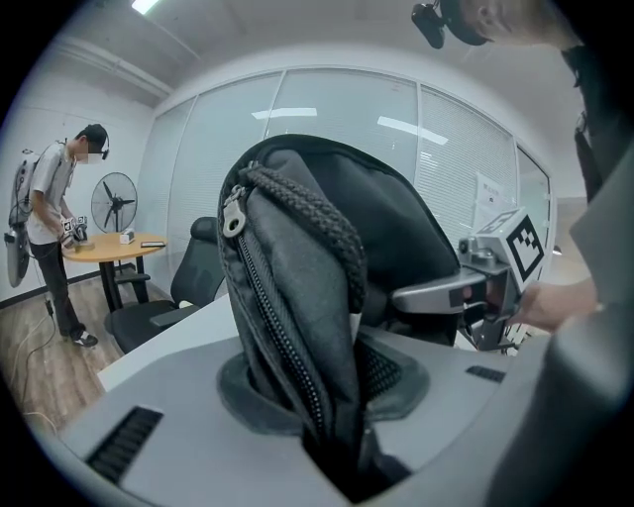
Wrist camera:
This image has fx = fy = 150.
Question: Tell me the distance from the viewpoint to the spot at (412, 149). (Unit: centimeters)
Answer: About 78.9 cm.

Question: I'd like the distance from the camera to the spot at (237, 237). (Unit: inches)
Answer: About 3.4 in.

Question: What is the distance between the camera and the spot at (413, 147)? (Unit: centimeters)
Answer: About 78.5 cm.

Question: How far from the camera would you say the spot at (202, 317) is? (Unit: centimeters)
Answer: About 37.9 cm.

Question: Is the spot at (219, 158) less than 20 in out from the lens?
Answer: No.

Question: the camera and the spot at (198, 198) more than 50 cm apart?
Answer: Yes.

